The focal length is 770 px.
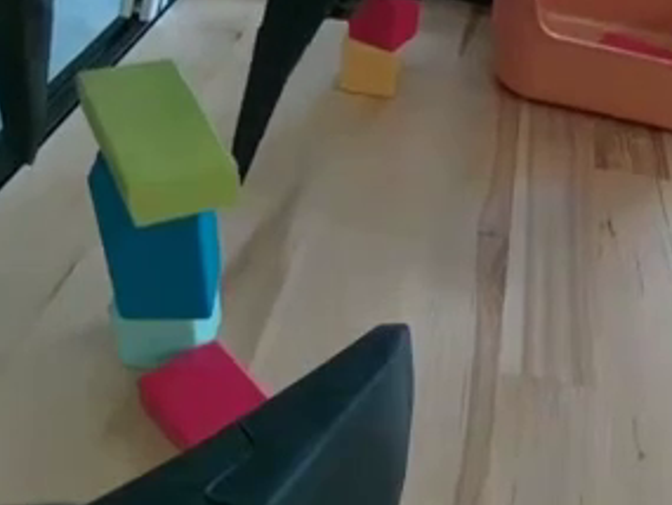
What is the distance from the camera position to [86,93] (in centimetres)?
24.9

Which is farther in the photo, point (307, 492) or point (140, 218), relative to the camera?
point (140, 218)

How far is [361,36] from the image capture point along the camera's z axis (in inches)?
16.83

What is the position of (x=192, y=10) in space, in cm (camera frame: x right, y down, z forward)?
(-8.8, -15.4, 51.4)

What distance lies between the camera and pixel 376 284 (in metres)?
0.339

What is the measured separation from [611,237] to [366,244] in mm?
122

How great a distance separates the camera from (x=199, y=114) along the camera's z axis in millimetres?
242

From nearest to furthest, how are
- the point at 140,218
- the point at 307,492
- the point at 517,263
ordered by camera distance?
the point at 307,492
the point at 140,218
the point at 517,263

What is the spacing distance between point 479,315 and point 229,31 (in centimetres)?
26.7

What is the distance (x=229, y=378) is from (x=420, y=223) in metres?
0.128

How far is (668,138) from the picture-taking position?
16.94 inches

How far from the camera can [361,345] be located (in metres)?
0.101

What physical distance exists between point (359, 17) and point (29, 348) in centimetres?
22.9

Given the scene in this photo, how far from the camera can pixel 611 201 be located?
38.6 centimetres

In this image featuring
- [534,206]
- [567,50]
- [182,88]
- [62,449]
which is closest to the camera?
[182,88]

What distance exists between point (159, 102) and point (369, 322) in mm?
126

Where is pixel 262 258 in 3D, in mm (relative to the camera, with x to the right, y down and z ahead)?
(-29, 2, 351)

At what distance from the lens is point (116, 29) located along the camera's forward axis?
488 mm

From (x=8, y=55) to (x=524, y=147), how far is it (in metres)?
0.260

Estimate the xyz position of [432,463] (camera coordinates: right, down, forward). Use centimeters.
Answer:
(3.5, 7.5, 27.6)

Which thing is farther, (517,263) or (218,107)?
(218,107)

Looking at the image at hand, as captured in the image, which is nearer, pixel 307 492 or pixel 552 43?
pixel 307 492

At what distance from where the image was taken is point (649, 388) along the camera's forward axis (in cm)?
29.7
